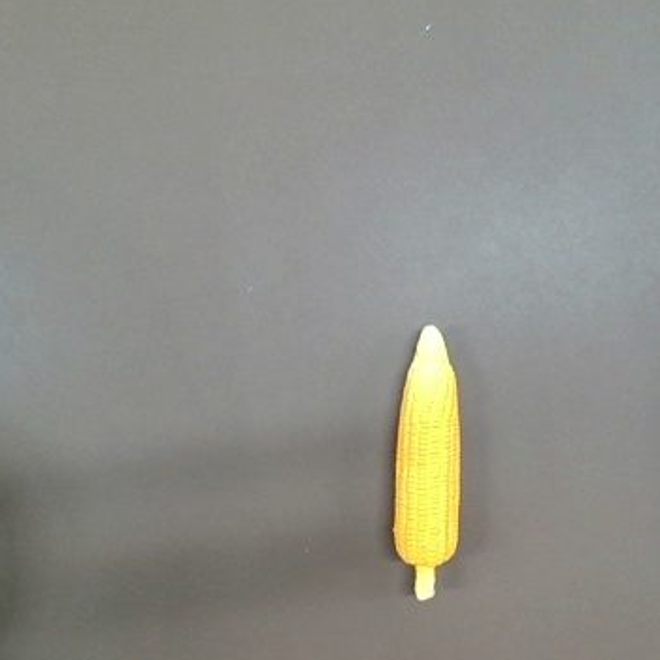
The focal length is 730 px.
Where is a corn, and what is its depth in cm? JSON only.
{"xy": [427, 449], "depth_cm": 54.5}
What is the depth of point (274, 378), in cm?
57.6
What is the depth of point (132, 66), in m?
0.542
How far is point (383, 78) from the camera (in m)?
0.543
